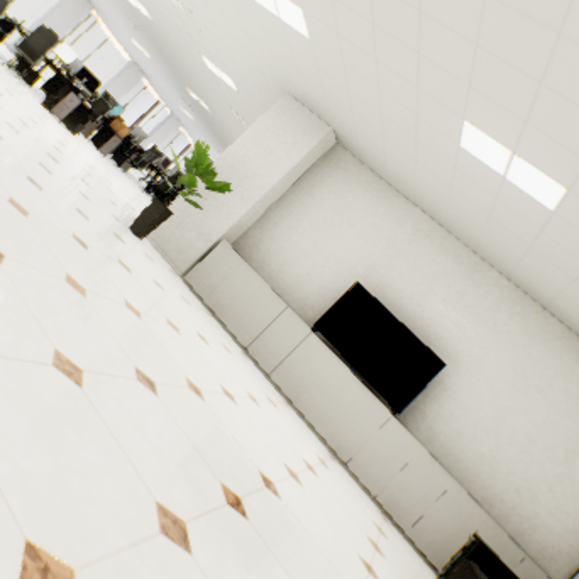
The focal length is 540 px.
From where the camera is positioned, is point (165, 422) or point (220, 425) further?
point (220, 425)

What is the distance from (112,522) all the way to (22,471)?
0.35 m

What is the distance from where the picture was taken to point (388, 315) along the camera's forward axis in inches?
274

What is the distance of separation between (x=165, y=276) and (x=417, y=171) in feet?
10.6

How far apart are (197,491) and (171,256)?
17.8ft

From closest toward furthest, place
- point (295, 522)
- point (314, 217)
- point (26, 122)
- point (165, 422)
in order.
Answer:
point (165, 422) → point (295, 522) → point (26, 122) → point (314, 217)

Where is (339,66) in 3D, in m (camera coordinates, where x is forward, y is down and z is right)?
(5.60, -2.43, 0.53)

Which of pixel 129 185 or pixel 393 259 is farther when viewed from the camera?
pixel 129 185

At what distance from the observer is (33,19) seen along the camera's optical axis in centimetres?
1596

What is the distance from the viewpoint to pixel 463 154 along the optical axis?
513 centimetres

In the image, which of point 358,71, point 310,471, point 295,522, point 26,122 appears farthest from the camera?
point 26,122

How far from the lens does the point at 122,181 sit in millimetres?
12017

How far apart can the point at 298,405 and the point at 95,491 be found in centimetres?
500

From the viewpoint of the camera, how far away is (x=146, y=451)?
2.35 meters

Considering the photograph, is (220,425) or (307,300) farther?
(307,300)

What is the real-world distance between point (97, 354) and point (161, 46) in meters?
12.2

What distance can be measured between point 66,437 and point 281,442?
9.93 feet

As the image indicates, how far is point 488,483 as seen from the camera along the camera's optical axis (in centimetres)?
665

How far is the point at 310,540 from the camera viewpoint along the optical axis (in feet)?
11.0

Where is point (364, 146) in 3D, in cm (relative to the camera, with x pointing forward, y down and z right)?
(708, -194, 99)

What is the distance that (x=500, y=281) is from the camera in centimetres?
706

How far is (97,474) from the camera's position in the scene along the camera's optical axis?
188 centimetres

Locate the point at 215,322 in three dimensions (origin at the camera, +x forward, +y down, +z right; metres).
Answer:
(6.96, 0.36, -0.95)
